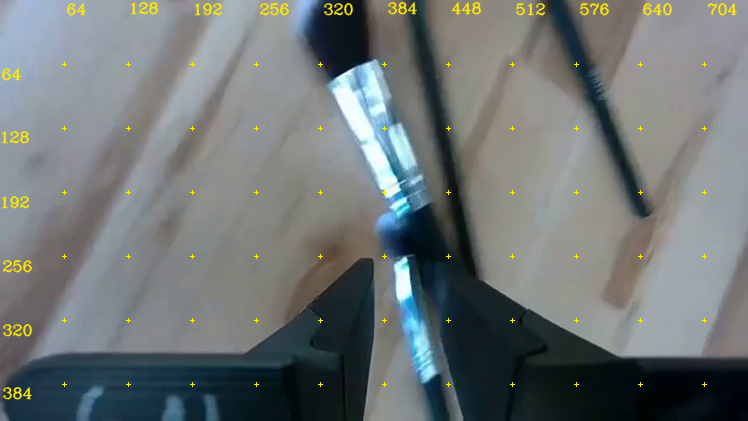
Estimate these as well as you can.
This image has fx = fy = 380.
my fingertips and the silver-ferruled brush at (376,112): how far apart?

It measures 48 millimetres.

